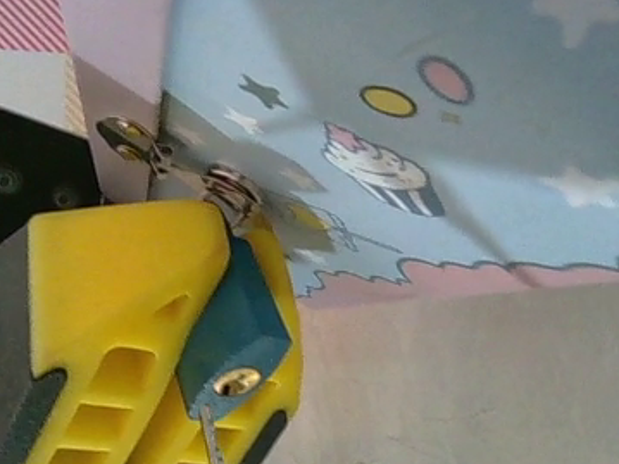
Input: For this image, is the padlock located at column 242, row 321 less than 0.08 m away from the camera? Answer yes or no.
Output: No
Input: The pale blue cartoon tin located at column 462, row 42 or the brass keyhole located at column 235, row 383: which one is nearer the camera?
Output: The pale blue cartoon tin sits closer.
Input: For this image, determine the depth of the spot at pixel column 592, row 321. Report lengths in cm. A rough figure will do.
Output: Close to 19 cm.
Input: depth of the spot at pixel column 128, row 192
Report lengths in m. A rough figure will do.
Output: Roughly 0.16 m from the viewpoint.
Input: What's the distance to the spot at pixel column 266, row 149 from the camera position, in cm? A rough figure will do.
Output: Its depth is about 10 cm.
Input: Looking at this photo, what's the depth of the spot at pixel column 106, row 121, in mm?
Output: It's 119 mm away.
